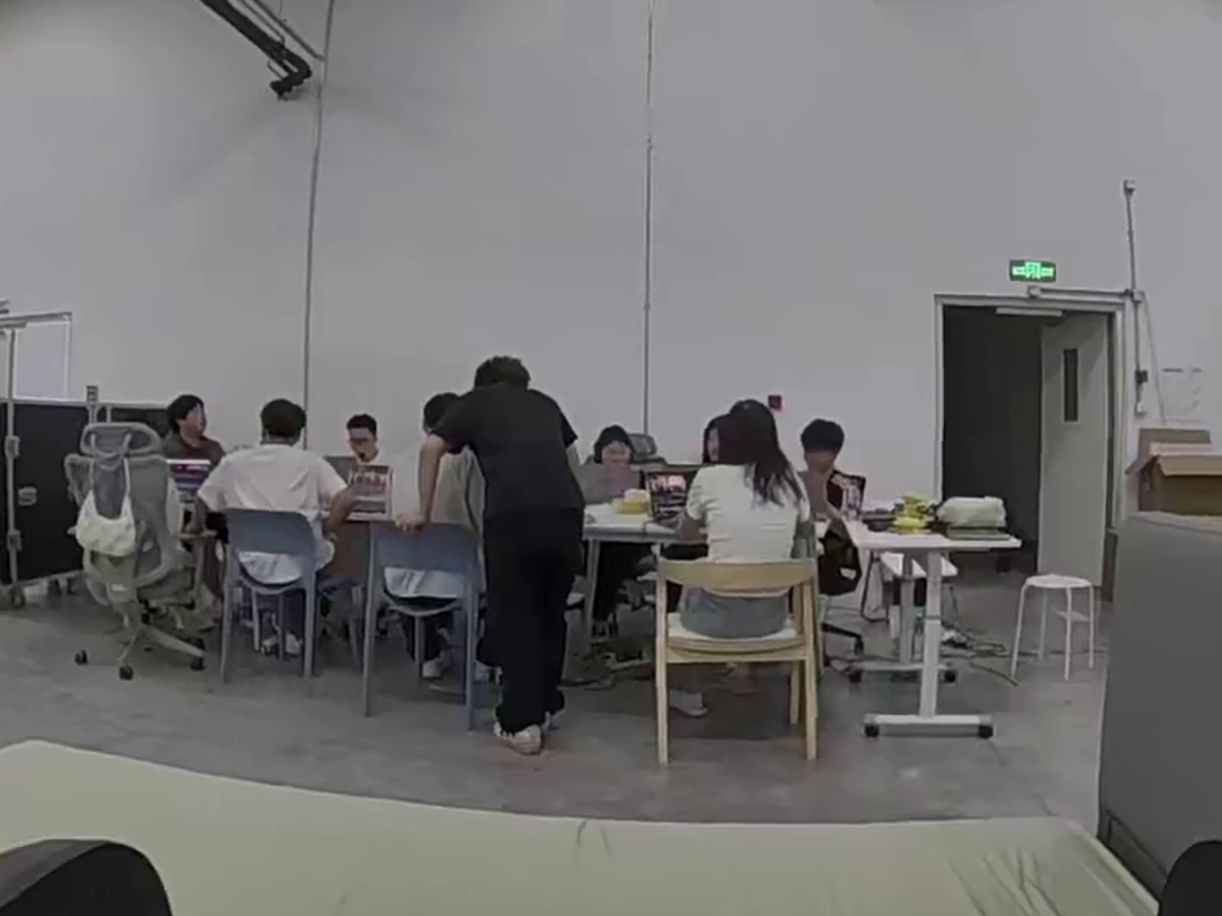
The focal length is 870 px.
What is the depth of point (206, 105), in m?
6.183
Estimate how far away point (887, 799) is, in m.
2.510
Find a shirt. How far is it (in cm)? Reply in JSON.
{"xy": [524, 444], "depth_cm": 301.5}
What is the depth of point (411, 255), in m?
6.118
